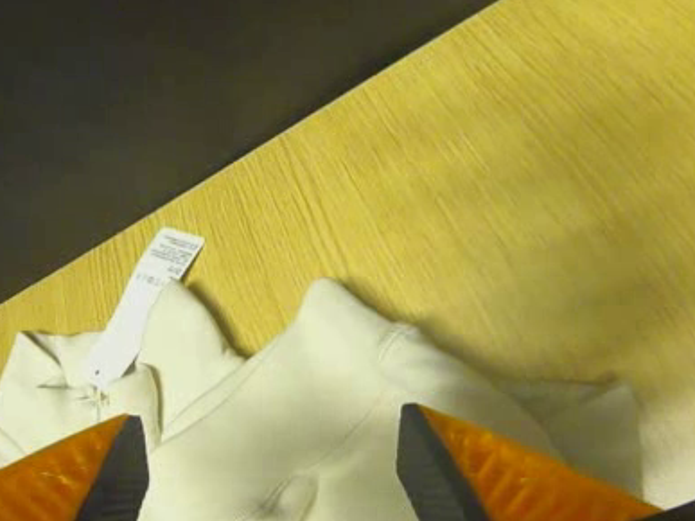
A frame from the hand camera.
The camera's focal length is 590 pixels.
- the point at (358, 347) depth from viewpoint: 9.9 inches
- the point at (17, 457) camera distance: 11.6 inches
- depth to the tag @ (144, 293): 12.3 inches
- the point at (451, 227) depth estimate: 10.5 inches
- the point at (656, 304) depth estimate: 8.5 inches
